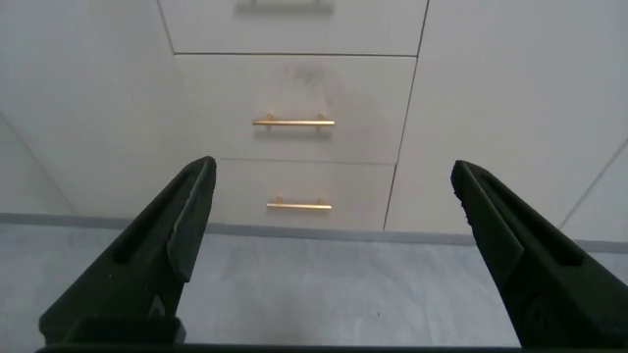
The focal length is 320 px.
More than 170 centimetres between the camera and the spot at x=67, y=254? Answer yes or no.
no
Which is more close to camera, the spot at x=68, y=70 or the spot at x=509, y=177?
the spot at x=68, y=70
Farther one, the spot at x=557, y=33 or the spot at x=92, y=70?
the spot at x=92, y=70
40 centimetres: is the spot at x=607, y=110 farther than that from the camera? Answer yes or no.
yes
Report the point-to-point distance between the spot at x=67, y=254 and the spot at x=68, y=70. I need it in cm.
roughly 61.8 centimetres
